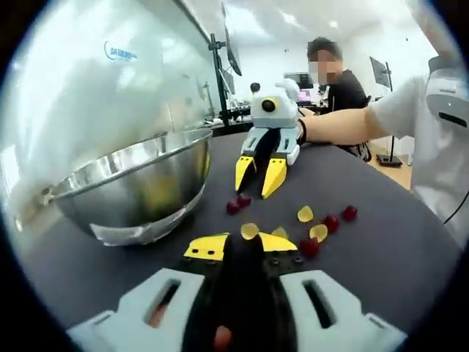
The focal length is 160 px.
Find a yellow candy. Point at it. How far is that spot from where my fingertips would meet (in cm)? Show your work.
Where the fingertips would meet: at (235, 231), depth ≈ 12.4 cm
Yellow candy: at (250, 230), depth ≈ 13.5 cm
Ahead = object depth − fingertip depth = 13.5 − 12.4 = 1.1 cm
Right of the fingertips ≈ 1.3 cm
Down from the fingertips ≈ 0.4 cm
Total distance = √(ahead² + right² + down²) = √(1.1² + 1.3² + 0.4²) = 1.7 cm
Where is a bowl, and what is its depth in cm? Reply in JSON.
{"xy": [135, 183], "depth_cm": 7.3}
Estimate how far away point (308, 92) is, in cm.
279.6
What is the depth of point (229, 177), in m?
0.27
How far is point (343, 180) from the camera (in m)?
0.19
